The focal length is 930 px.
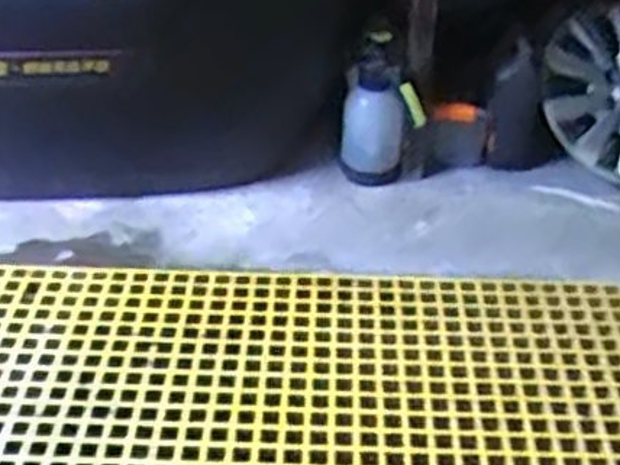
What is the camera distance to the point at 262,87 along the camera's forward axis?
6.559ft

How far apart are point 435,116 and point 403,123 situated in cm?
7.7

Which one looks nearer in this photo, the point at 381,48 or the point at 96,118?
the point at 381,48

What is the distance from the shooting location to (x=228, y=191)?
1.949m

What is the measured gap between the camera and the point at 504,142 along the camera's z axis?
78.60 inches

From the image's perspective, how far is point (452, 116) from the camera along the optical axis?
6.299 ft

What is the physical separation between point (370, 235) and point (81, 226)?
600 millimetres

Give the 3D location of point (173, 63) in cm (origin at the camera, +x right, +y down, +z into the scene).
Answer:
(-30.1, -37.2, 204.3)

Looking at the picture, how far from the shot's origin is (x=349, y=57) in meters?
1.912

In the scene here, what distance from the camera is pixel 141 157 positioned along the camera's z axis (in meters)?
2.087

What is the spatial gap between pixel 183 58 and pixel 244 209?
14.67 inches

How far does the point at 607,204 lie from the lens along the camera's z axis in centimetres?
191.3

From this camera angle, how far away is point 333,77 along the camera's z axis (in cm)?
194.2

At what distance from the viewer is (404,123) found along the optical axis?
6.445 ft

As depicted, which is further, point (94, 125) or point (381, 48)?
point (94, 125)

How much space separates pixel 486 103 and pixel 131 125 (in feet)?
2.569

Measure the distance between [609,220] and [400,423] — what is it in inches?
65.49

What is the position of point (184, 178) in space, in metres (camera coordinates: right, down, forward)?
(-0.281, -0.120, 2.090)

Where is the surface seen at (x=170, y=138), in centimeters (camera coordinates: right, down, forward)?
(-31.3, -21.1, 208.3)

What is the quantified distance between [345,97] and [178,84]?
37.7cm
